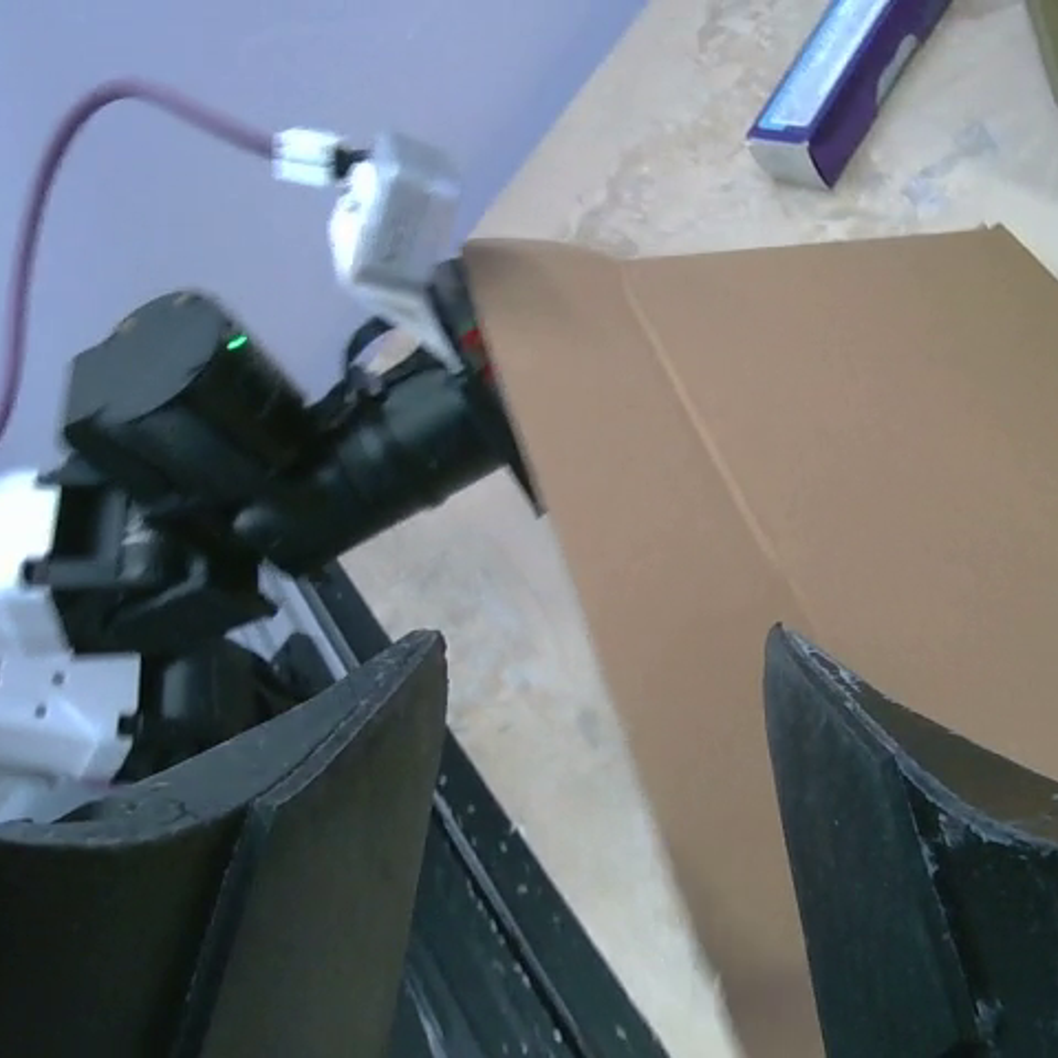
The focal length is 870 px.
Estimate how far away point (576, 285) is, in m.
0.300
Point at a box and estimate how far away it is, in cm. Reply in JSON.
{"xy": [882, 446], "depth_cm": 27.8}
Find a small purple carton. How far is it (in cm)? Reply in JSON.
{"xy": [814, 122], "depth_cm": 48.8}
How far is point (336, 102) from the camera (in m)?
0.634
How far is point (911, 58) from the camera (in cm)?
51.7
